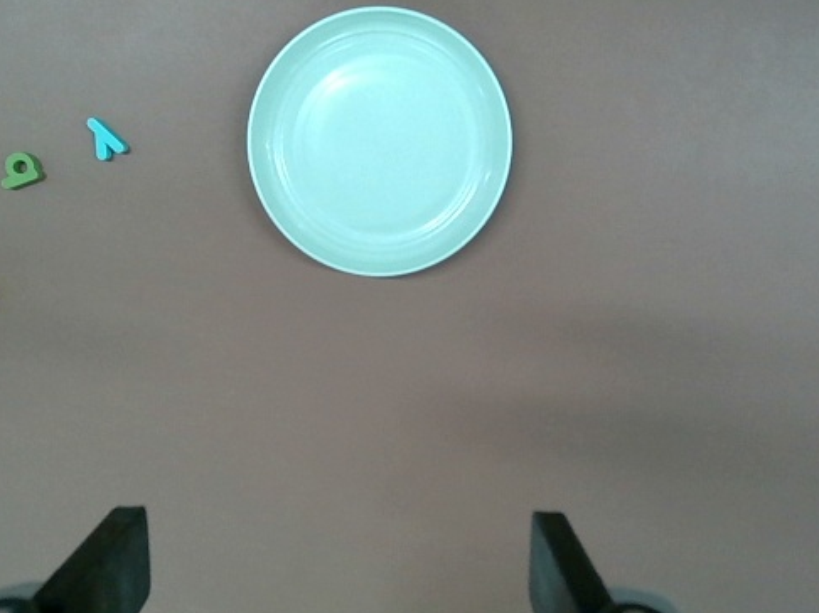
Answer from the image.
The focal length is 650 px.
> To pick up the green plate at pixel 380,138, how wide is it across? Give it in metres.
0.200m
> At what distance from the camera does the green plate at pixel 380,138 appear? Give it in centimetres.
50.7cm
